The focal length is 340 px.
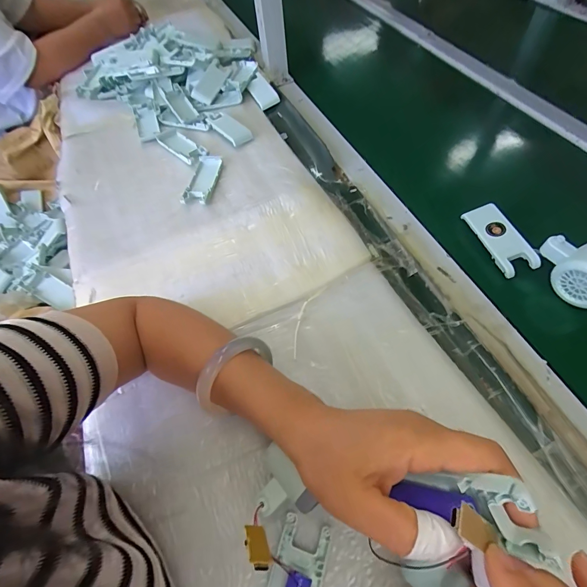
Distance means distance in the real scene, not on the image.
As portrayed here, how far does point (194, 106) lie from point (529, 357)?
26.46 inches

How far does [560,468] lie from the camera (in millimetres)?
282

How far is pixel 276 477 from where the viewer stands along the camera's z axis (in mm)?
272

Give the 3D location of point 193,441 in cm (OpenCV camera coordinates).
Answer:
(-9.5, 14.0, 32.2)

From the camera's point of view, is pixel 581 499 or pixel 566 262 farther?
pixel 566 262

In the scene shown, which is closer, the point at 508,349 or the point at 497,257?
the point at 508,349

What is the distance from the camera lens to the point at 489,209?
0.427 m

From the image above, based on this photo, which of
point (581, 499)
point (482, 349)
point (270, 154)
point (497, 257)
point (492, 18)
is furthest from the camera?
point (492, 18)

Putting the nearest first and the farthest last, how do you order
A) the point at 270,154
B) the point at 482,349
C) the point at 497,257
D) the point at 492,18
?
the point at 482,349, the point at 497,257, the point at 270,154, the point at 492,18

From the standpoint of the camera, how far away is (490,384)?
329 millimetres

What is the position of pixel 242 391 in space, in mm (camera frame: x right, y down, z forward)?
(-37, 71, 244)

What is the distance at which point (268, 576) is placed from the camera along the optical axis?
26.2cm

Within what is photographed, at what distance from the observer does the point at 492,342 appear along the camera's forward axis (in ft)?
1.147

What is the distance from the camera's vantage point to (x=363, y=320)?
14.58 inches

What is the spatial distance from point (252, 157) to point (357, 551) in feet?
1.707

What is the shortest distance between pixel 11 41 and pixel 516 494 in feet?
3.690

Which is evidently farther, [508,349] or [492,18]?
[492,18]

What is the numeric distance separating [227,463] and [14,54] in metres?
1.005

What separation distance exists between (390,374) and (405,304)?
85mm

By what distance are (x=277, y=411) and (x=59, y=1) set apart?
1.416 meters

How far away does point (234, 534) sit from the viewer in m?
0.278

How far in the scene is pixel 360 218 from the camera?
461 millimetres

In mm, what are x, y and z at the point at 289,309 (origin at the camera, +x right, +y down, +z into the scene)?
(-5, 18, 384)
